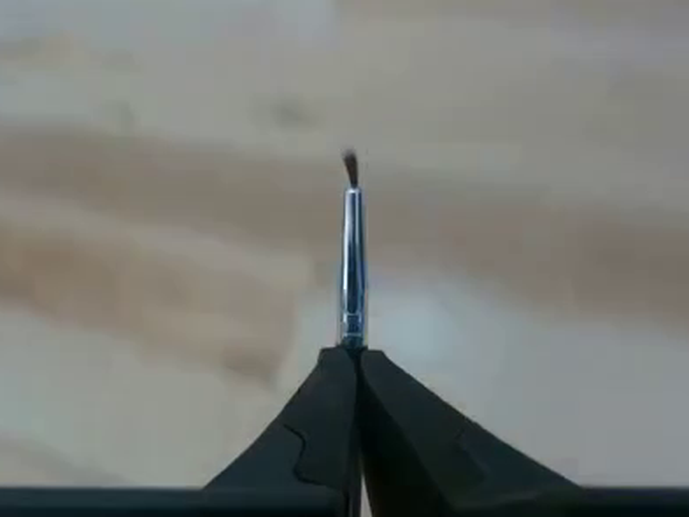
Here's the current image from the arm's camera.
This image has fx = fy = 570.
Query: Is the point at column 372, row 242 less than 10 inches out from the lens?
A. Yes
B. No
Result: A
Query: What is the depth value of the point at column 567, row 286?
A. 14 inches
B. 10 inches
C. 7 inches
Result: C
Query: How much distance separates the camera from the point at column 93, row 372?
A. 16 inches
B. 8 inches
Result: B
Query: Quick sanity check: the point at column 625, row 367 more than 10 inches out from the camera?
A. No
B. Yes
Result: A
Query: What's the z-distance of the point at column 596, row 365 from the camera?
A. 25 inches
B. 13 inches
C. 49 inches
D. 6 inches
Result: D
